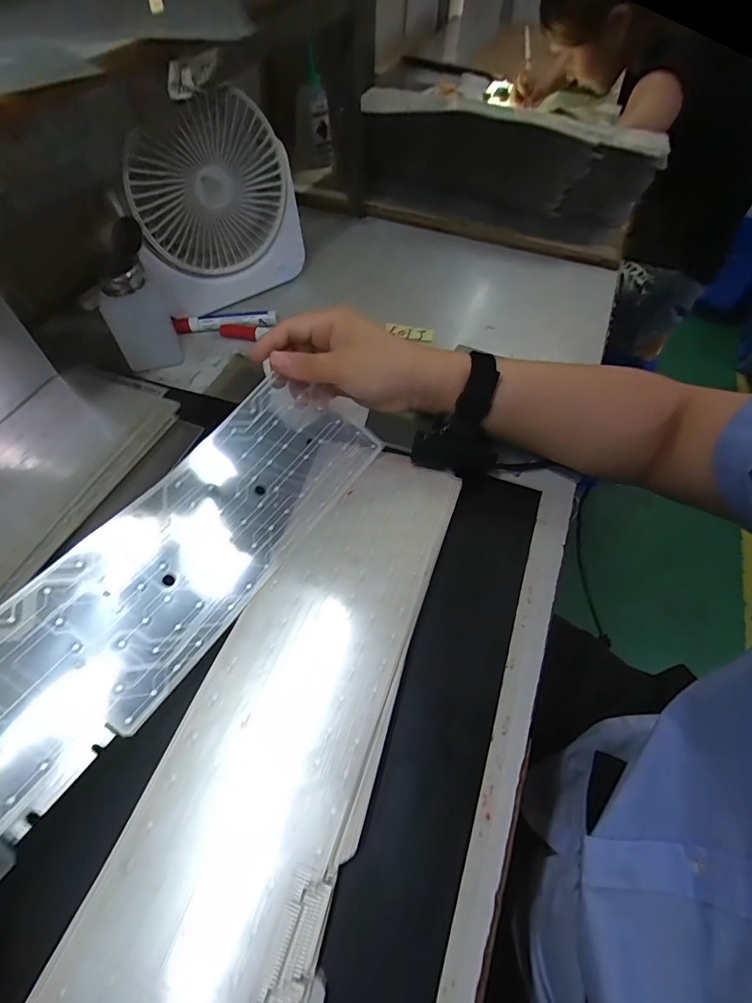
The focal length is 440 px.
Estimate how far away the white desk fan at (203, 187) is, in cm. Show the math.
Edge pixels: (187, 101), (237, 302)
Actual span across the line of sight ~ 21.9 cm
Span in pixels = sqrt((237 - 187)**2 + (302 - 101)**2) = 207 px
Depth = focal length * actual span / span in pixels = 440 * 21.9 / 207 = 46.6 cm
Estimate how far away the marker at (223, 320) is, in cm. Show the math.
Edge pixels: (173, 326), (276, 317)
Actual span across the line of sight ~ 11.8 cm
Span in pixels = sqrt((276 - 173)**2 + (326 - 317)**2) = 103 px
Depth = focal length * actual span / span in pixels = 440 * 11.8 / 103 = 50.4 cm
